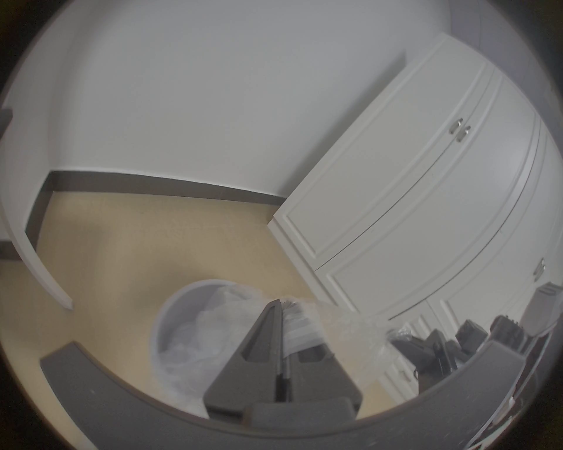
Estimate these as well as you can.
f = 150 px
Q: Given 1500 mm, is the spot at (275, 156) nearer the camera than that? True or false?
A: true
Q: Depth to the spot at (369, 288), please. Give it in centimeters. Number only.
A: 59.3
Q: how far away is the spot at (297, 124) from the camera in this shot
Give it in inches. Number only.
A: 27.5
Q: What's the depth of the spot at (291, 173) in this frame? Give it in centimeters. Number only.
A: 102.0
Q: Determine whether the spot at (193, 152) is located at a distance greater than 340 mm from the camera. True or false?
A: true
